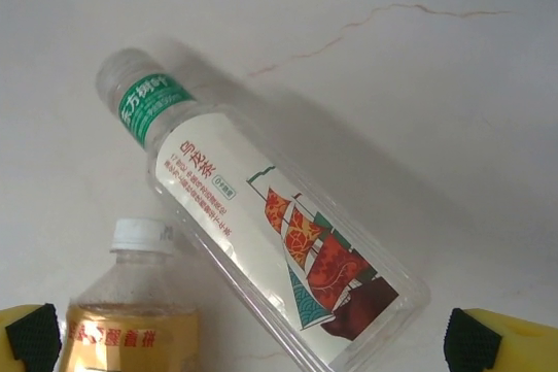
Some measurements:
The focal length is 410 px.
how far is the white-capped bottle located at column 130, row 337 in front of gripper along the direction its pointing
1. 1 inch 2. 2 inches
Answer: 2. 2 inches
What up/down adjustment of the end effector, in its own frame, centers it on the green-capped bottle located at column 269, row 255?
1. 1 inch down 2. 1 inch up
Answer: 1. 1 inch down
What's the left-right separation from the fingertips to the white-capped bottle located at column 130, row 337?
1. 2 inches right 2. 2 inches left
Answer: 2. 2 inches left
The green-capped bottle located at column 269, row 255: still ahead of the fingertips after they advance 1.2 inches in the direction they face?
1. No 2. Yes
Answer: 2. Yes
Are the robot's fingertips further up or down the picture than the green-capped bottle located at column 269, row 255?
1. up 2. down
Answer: 2. down
